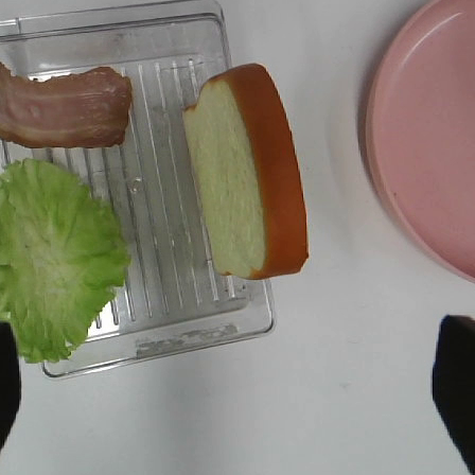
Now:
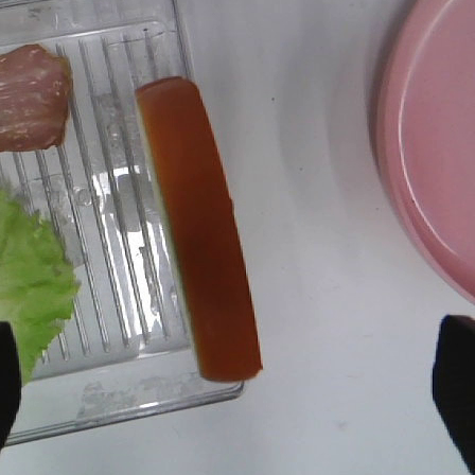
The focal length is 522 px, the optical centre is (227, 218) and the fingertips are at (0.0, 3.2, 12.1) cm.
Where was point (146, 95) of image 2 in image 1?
[228, 73]
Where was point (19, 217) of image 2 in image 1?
[87, 199]
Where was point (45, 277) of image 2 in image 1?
[104, 249]
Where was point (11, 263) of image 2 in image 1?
[79, 235]
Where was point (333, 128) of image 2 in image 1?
[332, 142]
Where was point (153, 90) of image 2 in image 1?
[233, 69]
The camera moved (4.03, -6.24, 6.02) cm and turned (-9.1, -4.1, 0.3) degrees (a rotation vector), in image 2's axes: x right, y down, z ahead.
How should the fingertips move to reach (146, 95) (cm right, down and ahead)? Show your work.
Match in image 1: (228, 73)
Lens distortion: small
With the camera's turn undone = (228, 73) rotated by (9.1, 4.1, -0.3) degrees = (266, -22)
Parallax in x = 266 - 146 = 120 px
Pixels from centre = 266 - 227 = 39 px
Depth = (focal length * move right - pixels from centre * move ahead) / parallax = (522 * 4.03 - 39 * 6.02) / 120 = (2103.66 - 234.78) / 120 = 1868.88 / 120 = 15.6 cm
Right of the camera = (x - centre x) * depth / focal length = (146 - 227) * 15.6 / 522 = -2.4 cm
Down from the camera = (y - centre y) * depth / focal length = (95 - 218) * 15.6 / 522 = -3.7 cm
Offset = (right, down, depth) - fingertips = (-2.4, -3.7, 15.6) - (0.0, 3.2, 12.1) = (-2.4, -6.9, 3.5) cm
Between the fingers? no
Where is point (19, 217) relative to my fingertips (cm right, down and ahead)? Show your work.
Match in image 1: (87, 199)
Lens distortion: small
With the camera's turn undone = (87, 199) rotated by (9.1, 4.1, -0.3) degrees = (124, 116)
Parallax in x = 124 - 19 = 105 px
Pixels from centre = 124 - 227 = -103 px
Depth = (focal length * move right - pixels from centre * move ahead) / parallax = (522 * 4.03 - (-103) * 6.02) / 105 = (2103.66 - (-620.06)) / 105 = 2723.72 / 105 = 25.9 cm
Right of the camera = (x - centre x) * depth / focal length = (19 - 227) * 25.9 / 522 = -10.3 cm
Down from the camera = (y - centre y) * depth / focal length = (217 - 218) * 25.9 / 522 = 0.0 cm
Offset = (right, down, depth) - fingertips = (-10.3, 0.0, 25.9) - (0.0, 3.2, 12.1) = (-10.3, -3.2, 13.8) cm
Between the fingers? no
